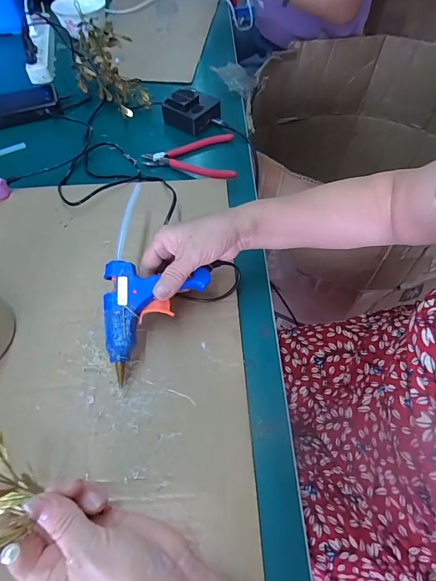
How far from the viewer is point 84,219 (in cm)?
46.3

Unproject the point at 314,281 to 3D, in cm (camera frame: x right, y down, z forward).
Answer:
(20.7, -1.9, 70.9)

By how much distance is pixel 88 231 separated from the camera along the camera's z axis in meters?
0.46

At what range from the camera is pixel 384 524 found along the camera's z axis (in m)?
0.37

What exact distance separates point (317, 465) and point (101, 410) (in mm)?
286

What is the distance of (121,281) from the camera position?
1.101 feet

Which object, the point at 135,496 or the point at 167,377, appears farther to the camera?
the point at 167,377

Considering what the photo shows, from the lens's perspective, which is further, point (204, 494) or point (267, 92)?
point (267, 92)

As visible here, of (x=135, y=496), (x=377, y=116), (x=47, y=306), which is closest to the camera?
(x=135, y=496)

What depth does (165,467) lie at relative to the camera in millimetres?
298

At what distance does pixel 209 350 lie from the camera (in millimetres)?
360

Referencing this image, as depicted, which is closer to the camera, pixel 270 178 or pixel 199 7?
pixel 270 178

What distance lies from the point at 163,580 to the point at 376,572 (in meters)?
0.30

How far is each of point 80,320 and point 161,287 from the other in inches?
5.03

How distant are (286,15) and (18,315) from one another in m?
0.98

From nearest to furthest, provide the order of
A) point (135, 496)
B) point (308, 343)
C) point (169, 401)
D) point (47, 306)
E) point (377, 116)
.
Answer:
point (135, 496), point (169, 401), point (47, 306), point (308, 343), point (377, 116)

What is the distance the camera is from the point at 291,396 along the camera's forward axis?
47.6 cm

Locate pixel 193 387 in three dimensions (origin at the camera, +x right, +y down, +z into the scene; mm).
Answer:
(-25, 99, 338)

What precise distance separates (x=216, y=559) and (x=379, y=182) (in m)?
0.40

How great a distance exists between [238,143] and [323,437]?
474 millimetres

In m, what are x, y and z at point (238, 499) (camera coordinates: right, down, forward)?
(0.018, 0.182, 0.288)

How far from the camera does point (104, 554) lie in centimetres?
20.3

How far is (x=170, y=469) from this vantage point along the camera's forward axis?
0.30m
